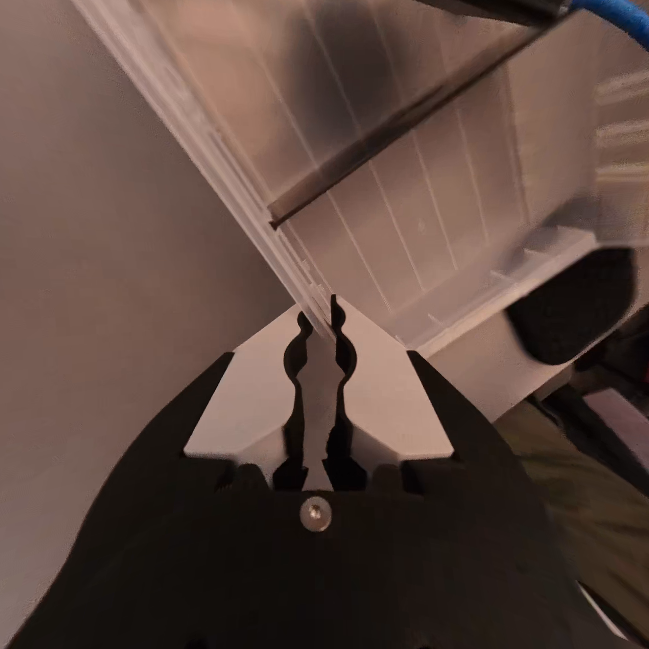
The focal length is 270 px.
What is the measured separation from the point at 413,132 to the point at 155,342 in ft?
0.77

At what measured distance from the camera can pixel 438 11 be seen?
160 millimetres

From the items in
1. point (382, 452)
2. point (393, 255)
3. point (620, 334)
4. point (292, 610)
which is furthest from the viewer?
point (620, 334)

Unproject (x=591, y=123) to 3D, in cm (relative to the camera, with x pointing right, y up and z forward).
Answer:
(21.0, 15.8, 21.4)

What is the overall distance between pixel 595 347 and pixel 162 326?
2032mm

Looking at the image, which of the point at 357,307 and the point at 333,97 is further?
the point at 357,307

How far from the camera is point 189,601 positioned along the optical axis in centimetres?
4.1

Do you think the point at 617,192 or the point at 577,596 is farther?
the point at 617,192

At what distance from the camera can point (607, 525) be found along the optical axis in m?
0.34

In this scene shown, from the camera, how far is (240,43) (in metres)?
0.14

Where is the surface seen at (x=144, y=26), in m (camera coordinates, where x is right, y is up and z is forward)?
(-0.087, 0.144, 0.131)

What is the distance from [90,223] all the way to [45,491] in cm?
23.8

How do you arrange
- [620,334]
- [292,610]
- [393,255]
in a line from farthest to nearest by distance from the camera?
[620,334], [393,255], [292,610]

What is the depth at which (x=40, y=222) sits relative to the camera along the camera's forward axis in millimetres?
154

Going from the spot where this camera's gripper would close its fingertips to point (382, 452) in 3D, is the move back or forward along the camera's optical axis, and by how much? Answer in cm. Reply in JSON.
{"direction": "back", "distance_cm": 8.7}

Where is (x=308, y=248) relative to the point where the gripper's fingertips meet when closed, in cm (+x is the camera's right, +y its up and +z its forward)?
(-1.1, 4.1, 4.8)

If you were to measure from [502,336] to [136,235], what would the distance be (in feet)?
1.13

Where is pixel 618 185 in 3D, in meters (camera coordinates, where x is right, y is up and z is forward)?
(0.238, 0.113, 0.221)

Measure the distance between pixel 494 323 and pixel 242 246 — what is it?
0.26 m

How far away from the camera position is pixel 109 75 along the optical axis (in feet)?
0.45

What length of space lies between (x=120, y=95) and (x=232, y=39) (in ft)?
0.21

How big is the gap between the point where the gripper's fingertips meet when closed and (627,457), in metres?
0.81

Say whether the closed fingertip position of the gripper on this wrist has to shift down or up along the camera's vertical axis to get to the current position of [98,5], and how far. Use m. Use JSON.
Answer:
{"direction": "up", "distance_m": 0.132}

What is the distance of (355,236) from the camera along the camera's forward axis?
20.6 centimetres

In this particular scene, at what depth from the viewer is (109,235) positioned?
0.541ft

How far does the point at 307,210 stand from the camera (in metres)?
0.19
